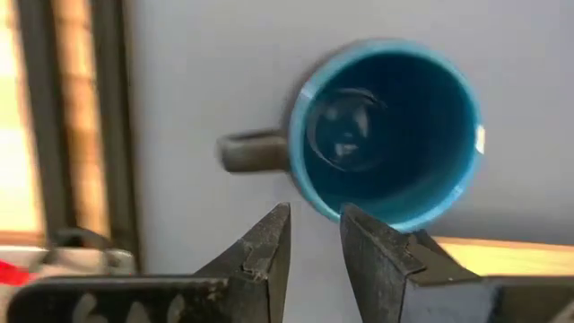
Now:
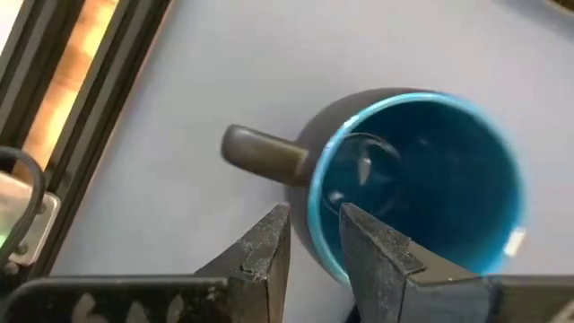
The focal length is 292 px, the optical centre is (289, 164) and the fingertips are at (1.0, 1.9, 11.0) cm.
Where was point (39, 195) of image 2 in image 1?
[109, 253]
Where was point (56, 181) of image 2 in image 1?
[115, 238]
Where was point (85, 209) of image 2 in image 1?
[145, 253]
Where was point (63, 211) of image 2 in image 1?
[135, 261]
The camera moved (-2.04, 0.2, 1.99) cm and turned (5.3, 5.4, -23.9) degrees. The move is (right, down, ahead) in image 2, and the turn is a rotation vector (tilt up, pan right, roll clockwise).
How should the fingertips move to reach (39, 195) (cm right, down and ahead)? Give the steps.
In image 1: (109, 253)
Lens distortion: small
Corrected for the turn = (109, 253) rotated by (-5.3, -5.4, 23.9) degrees = (36, 195)
Shift in x = 36 − 39 = -3 px, too small to triangulate
Estimated depth ≈ 18.2 cm
Right of the camera ≈ -15.8 cm
Down from the camera ≈ 2.0 cm
From the fingertips = (right, down, depth) − fingertips = (-15.8, 2.0, 18.2) − (1.0, 1.9, 11.0) = (-16.8, 0.1, 7.2) cm
Would closing now pinch that exact spot? no
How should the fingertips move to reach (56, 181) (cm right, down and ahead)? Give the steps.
In image 1: (115, 238)
Lens distortion: small
Corrected for the turn = (115, 238) rotated by (-5.3, -5.4, 23.9) degrees = (50, 182)
Shift in x = 50 − 56 = -6 px, too small to triangulate
Estimated depth ≈ 19.3 cm
Right of the camera ≈ -15.7 cm
Down from the camera ≈ 1.2 cm
From the fingertips = (right, down, depth) − fingertips = (-15.7, 1.2, 19.3) − (1.0, 1.9, 11.0) = (-16.7, -0.7, 8.3) cm
Would closing now pinch that exact spot? no
